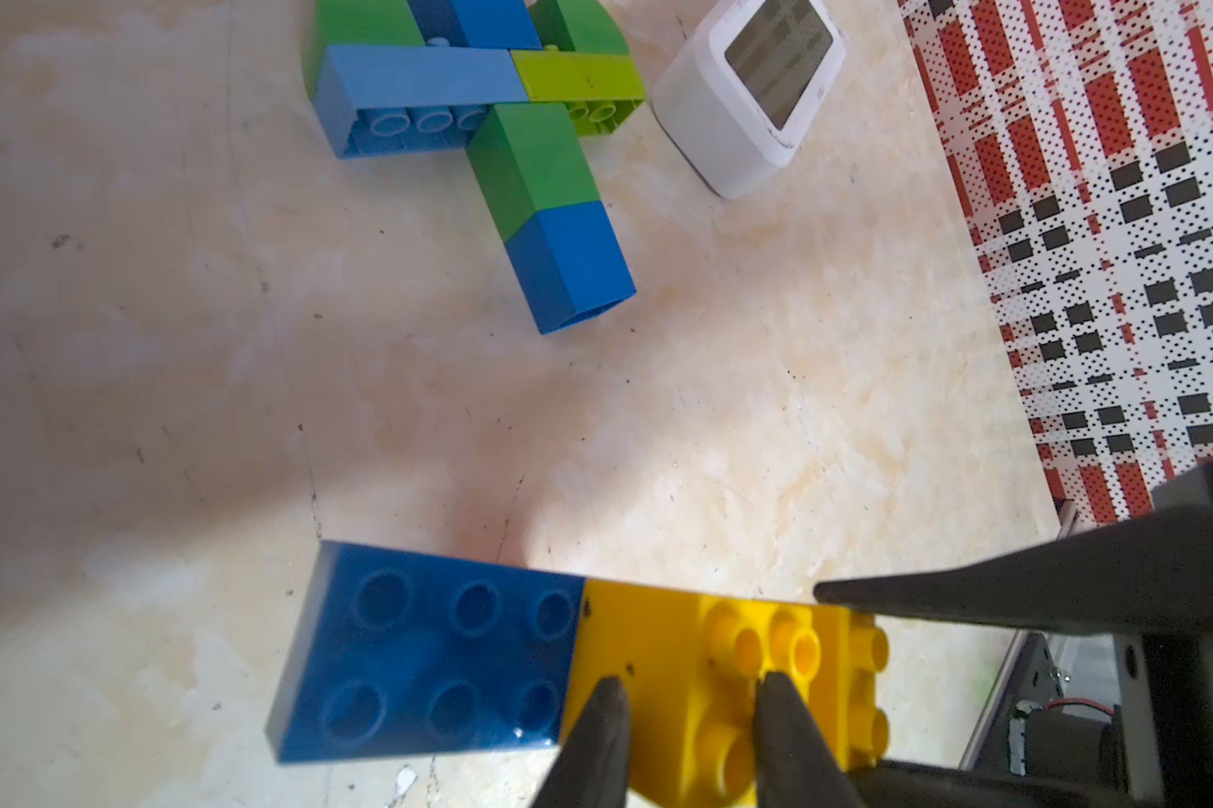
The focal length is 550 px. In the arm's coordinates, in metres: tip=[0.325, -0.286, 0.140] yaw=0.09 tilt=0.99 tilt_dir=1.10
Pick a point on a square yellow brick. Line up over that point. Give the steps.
Square yellow brick: at (641, 638)
Spot straight below the gripper: (688, 705)
Error right in the image ≈ -0.005 m
Error up in the image ≈ 0.010 m
Image right, in the arm's axes = (cos(yaw), sin(yaw)) = (cos(0.09), sin(0.09)) = (0.996, 0.090)
Image up, in the arm's axes = (-sin(yaw), cos(yaw)) = (-0.090, 0.996)
Move = error right * image right + error up * image up = -0.005 * (0.996, 0.090) + 0.010 * (-0.090, 0.996) = (-0.006, 0.010) m
New position = tip + move = (0.325, -0.286) + (-0.006, 0.010) = (0.319, -0.276) m
Length of the move = sqrt((-0.006)^2 + 0.010^2) = 0.012 m
Lined up before the move (within 0.02 m)? 0.012 < 0.02, so yes
